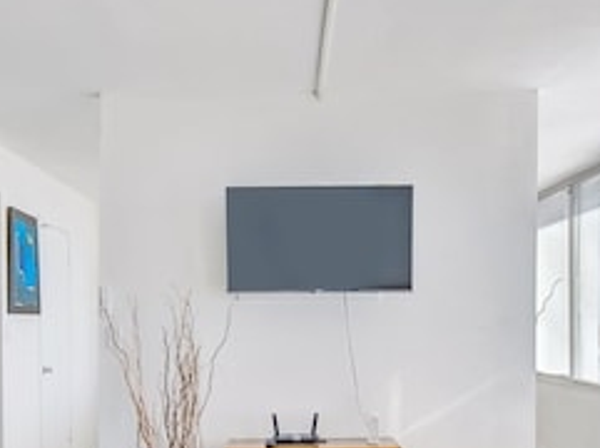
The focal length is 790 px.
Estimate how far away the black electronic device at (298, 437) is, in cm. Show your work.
Edges: (267, 442), (322, 441)
True size ≈ 28.0 cm
Apparent size = sqrt((322 - 267)^2 + (442 - 441)^2) = 55 px
Distance = focal length * true size / apparent size = 790 * 28.0 / 55 = 402.2 cm
